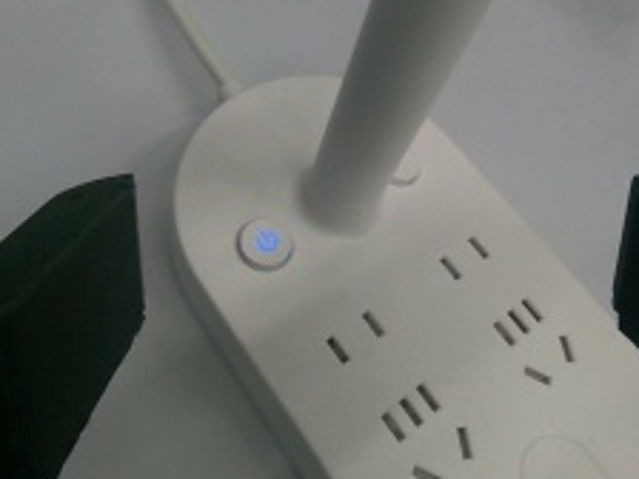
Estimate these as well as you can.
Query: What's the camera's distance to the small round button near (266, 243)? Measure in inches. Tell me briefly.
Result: The depth is 7.0 in.
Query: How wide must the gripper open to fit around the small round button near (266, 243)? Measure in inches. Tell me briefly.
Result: The small round button near (266, 243): about 0.6 in.
